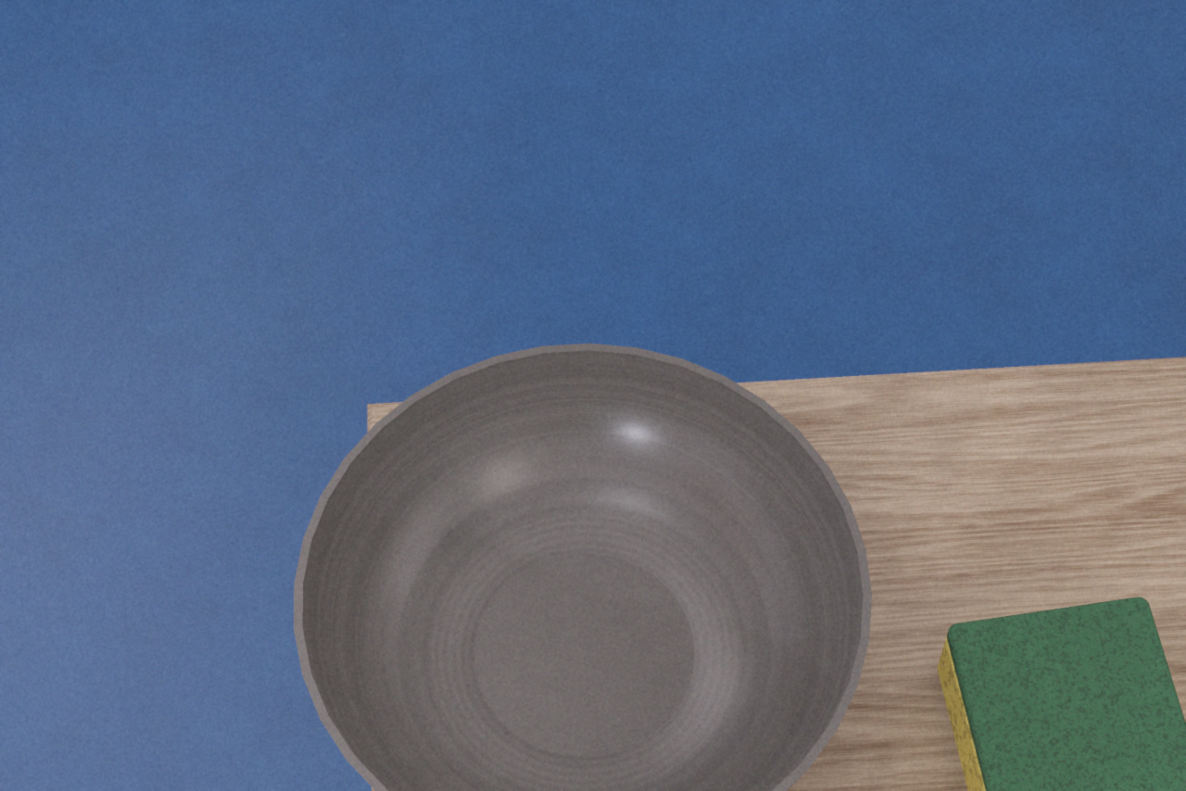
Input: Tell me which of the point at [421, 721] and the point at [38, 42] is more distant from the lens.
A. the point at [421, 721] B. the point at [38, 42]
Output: B.
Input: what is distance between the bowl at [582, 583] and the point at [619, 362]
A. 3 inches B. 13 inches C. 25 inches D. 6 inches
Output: A.
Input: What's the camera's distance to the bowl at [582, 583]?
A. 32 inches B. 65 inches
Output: A.
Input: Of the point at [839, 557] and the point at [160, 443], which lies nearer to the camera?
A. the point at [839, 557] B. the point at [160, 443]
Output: A.
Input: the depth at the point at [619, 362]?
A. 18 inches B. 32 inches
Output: B.
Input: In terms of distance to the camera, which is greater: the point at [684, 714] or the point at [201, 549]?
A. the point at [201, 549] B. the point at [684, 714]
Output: A.
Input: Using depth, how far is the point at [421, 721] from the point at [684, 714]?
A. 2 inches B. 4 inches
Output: B.
